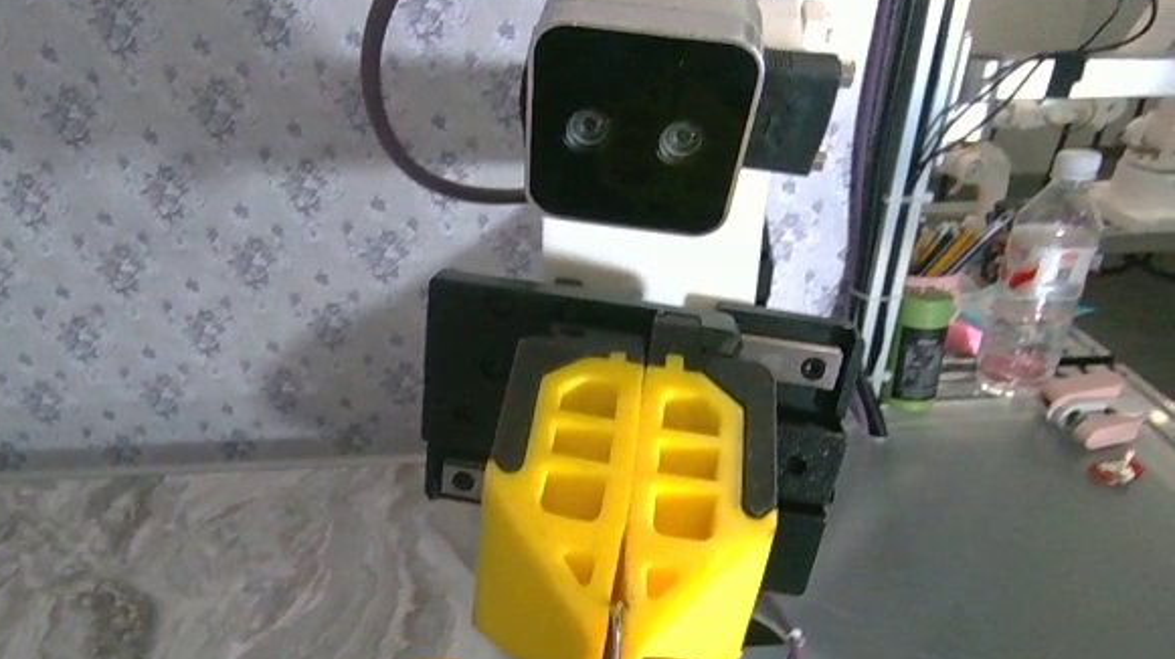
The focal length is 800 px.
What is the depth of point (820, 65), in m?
0.144
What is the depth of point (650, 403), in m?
0.150
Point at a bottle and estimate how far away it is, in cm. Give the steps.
Pixel: (1050, 249)
Edges: (1002, 395), (1084, 149)
Span in pixels = √((1084 - 1002)² + (395 - 149)²) = 259 px
True span ≈ 22.9 cm
Distance from the camera = focal length × true span / span in pixels = 800 × 22.9 / 259 = 70.7 cm
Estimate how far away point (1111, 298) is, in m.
2.571
